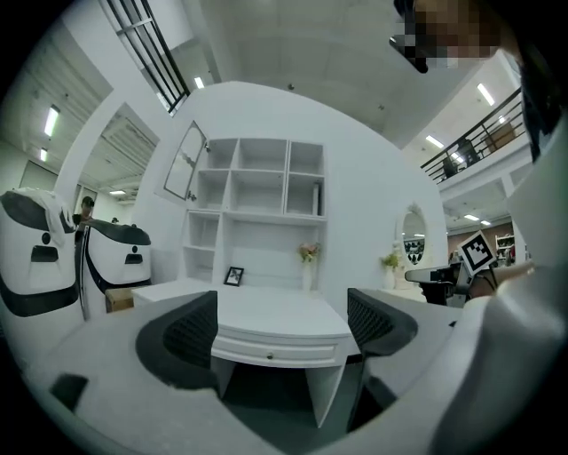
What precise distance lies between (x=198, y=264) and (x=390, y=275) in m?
1.640

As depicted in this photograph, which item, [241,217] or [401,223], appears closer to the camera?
[241,217]

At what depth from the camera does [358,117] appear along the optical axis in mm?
3837

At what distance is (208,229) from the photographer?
1.056 meters

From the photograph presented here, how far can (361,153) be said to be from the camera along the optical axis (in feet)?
4.118

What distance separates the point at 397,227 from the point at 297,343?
4.450 feet

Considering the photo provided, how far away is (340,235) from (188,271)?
1240mm

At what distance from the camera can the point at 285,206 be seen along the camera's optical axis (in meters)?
0.863

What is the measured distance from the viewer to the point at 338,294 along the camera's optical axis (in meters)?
0.985

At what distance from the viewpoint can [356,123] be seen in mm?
1361

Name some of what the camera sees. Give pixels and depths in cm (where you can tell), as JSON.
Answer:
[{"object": "glass-fronted cabinet door", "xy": [185, 162]}, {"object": "white desk", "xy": [265, 319], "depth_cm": 48.4}]

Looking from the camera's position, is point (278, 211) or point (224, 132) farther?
point (224, 132)

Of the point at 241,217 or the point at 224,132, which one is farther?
the point at 224,132

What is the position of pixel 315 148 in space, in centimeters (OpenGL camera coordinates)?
(26.0, 65.1, -100.8)

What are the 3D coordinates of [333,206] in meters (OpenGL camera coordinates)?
(0.429, 0.178, -1.124)

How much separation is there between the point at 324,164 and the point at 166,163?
1.048 meters

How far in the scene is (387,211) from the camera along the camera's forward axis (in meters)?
1.135

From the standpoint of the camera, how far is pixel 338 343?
0.389 metres
